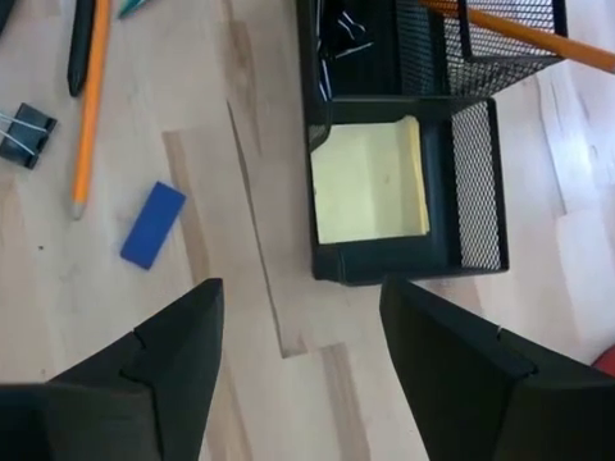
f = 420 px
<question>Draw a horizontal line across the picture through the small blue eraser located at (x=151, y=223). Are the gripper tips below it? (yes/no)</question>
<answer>Yes</answer>
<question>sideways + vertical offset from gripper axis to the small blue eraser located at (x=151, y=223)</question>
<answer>8 cm left; 3 cm down</answer>
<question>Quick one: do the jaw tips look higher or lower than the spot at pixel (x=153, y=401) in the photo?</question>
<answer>Higher</answer>
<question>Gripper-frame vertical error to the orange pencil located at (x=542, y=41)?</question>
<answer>7 cm up</answer>
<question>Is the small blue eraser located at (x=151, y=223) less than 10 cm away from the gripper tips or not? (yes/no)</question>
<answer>No</answer>
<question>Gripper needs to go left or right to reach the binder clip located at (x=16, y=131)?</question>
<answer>Left</answer>
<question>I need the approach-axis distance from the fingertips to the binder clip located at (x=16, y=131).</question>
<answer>14 cm</answer>
